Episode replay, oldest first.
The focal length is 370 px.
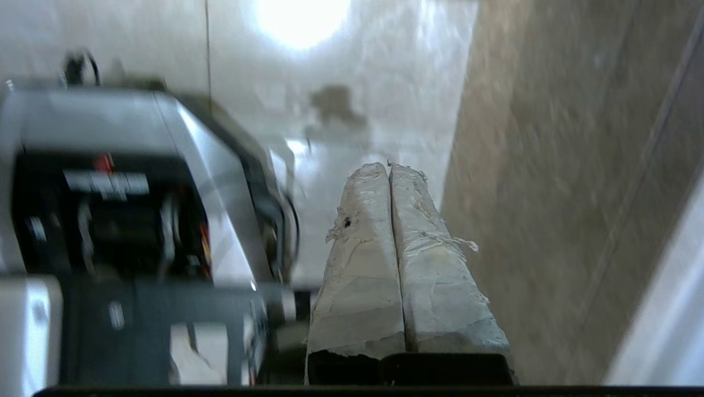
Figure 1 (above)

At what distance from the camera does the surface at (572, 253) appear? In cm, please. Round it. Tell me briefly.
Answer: The surface at (572, 253) is at a depth of 50 centimeters.
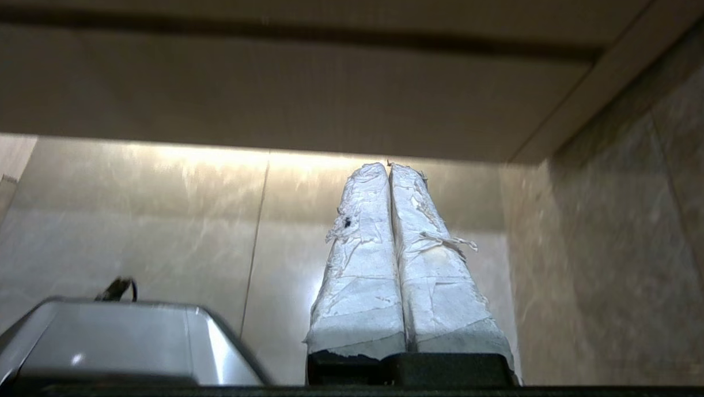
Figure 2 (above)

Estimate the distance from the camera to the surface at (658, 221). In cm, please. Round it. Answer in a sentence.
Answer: By my estimate, the surface at (658, 221) is 44 centimeters from the camera.
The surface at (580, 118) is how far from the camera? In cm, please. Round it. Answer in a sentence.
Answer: The estimated depth of the surface at (580, 118) from the camera is 56 centimeters.
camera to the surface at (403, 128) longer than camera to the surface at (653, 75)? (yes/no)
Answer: yes
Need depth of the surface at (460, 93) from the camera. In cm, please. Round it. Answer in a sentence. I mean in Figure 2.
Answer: The z-distance from the camera to the surface at (460, 93) is 52 centimeters.
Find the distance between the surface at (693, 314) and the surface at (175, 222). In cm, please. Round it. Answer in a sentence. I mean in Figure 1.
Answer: The straight-line distance between the surface at (693, 314) and the surface at (175, 222) is 76 centimeters.
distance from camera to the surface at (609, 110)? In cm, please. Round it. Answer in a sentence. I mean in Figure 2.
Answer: Seen from the camera, the surface at (609, 110) lies at a depth of 53 centimeters.
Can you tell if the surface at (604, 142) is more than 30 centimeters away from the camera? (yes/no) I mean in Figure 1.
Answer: yes
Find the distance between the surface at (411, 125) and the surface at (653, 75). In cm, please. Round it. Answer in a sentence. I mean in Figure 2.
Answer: The distance separating the surface at (411, 125) and the surface at (653, 75) is roughly 32 centimeters.
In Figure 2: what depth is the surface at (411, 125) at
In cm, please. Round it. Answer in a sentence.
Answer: The distance from the camera to the surface at (411, 125) is 61 centimeters.
